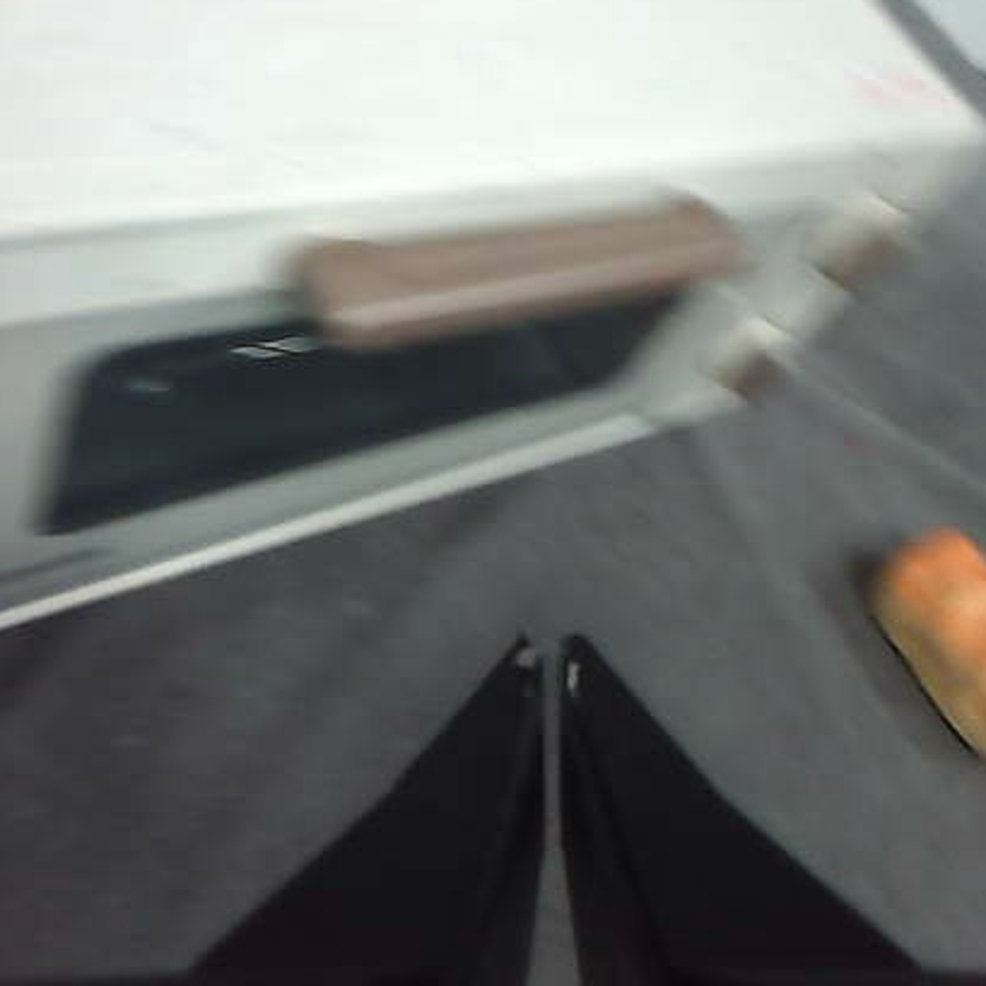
Exercise: find the lateral displacement from the fingertips to the golden-orange bread. Use a full sentence.

Centering the tool tip on the golden-orange bread calls for a sideways translation of 186 millimeters right.

If the end effector travels 200 millimeters straight along where it's pointed, does it stop short of the golden-orange bread?

Yes.

